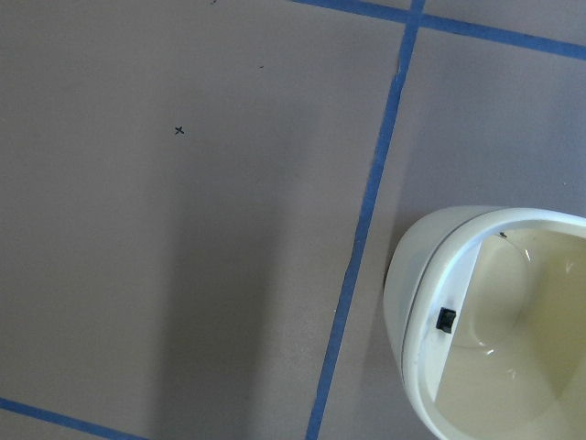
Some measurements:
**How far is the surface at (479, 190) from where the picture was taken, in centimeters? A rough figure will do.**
around 34 centimeters

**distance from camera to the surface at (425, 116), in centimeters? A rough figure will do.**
around 34 centimeters

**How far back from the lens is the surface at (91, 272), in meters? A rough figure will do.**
around 0.37 meters

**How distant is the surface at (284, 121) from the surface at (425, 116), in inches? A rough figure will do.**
around 4 inches

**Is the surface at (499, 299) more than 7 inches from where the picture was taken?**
yep

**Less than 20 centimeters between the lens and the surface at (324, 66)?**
nope

